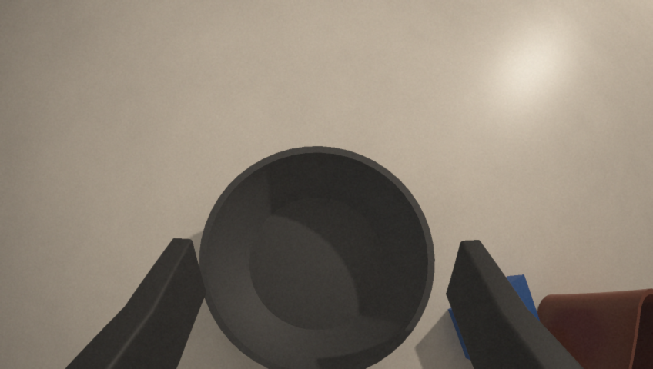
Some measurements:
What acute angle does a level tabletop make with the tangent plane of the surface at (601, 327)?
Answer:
90 degrees
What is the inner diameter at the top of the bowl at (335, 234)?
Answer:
3.2 inches
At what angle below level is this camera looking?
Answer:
73 degrees
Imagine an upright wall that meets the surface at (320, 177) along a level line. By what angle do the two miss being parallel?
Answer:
38 degrees
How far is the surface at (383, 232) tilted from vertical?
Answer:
42 degrees
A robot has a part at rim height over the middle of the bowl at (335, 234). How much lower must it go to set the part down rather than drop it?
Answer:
0.7 inches
